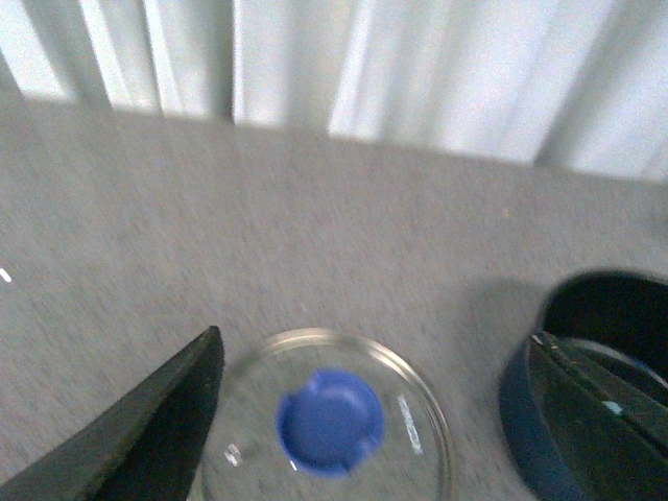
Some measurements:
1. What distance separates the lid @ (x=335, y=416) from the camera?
23.7 cm
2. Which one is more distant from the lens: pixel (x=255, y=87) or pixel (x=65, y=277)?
Pixel (x=255, y=87)
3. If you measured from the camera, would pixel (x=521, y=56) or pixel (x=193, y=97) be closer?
Pixel (x=521, y=56)
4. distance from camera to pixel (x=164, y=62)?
49.5 cm
